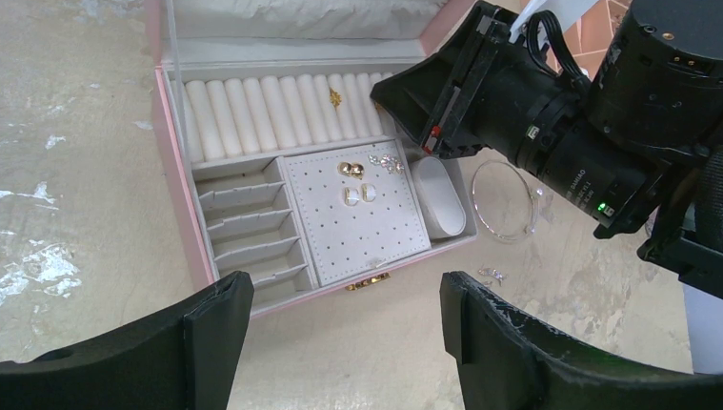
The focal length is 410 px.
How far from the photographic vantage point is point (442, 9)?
0.34 metres

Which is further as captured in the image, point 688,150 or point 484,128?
point 484,128

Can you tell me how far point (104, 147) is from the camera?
30.9 centimetres

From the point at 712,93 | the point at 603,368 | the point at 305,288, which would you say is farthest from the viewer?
the point at 305,288

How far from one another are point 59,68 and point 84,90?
0.83 inches

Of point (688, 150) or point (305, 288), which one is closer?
point (688, 150)

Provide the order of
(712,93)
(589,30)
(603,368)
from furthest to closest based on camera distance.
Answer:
1. (589,30)
2. (712,93)
3. (603,368)

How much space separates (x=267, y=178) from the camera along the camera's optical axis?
307 mm

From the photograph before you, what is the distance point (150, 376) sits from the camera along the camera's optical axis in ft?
0.26

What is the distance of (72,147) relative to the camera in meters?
0.30

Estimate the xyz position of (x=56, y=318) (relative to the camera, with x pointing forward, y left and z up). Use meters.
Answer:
(0.278, 0.206, -0.077)

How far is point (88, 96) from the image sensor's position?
12.20 inches

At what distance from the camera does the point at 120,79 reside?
0.32m

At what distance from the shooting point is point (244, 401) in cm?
32.5

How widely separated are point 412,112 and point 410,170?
0.06m

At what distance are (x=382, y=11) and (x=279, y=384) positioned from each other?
1.011ft

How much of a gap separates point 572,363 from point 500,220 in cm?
45.0

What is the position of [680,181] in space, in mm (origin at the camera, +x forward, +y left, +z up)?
(203, -164, 12)

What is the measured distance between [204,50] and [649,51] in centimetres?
25.2

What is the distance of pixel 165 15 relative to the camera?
227mm

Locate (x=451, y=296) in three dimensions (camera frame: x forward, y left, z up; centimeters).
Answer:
(14.2, -3.1, -3.2)

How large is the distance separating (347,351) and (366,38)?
27.5 cm

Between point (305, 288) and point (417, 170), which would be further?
point (417, 170)
